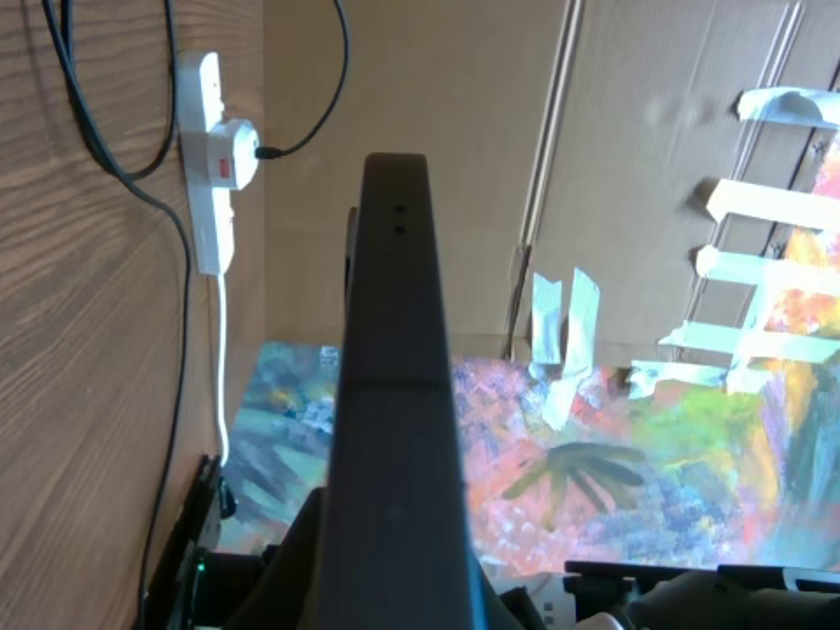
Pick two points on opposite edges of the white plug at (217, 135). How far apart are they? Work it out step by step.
True size: about 19.5 cm
Opposite edges: (208, 53), (232, 253)
Apparent size = sqrt((232 - 208)^2 + (253 - 53)^2) = 201 px
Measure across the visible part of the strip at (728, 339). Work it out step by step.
True size: about 32.0 cm
Opposite edges: (670, 332), (835, 352)
Apparent size = sqrt((835 - 670)^2 + (352 - 332)^2) = 166 px
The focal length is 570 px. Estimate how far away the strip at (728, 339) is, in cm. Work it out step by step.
Distance = focal length * true size / apparent size = 570 * 32.0 / 166 = 109.9 cm
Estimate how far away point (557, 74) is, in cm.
84.5
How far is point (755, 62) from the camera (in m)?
0.826
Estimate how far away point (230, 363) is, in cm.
74.6
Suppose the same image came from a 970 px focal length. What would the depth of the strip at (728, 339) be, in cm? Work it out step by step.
Distance = focal length * true size / apparent size = 970 * 32.0 / 166 = 187.0 cm
